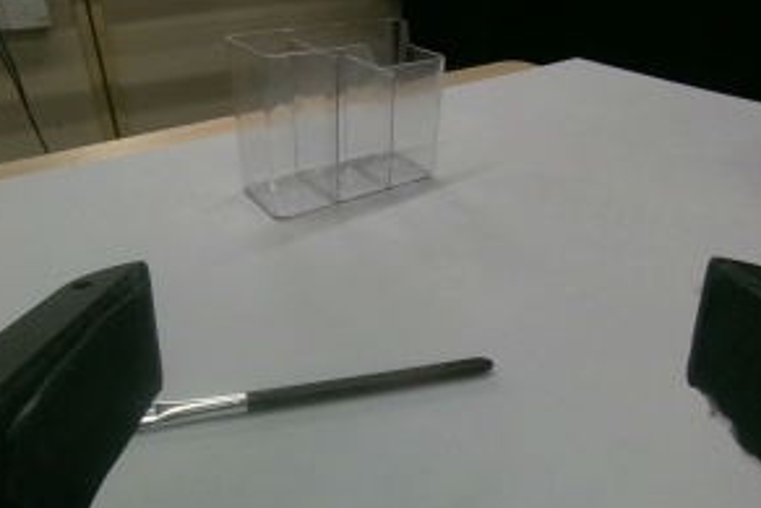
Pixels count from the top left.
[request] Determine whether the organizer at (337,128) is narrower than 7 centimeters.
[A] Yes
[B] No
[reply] B
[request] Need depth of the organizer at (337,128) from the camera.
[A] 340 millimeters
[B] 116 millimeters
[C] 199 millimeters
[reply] A
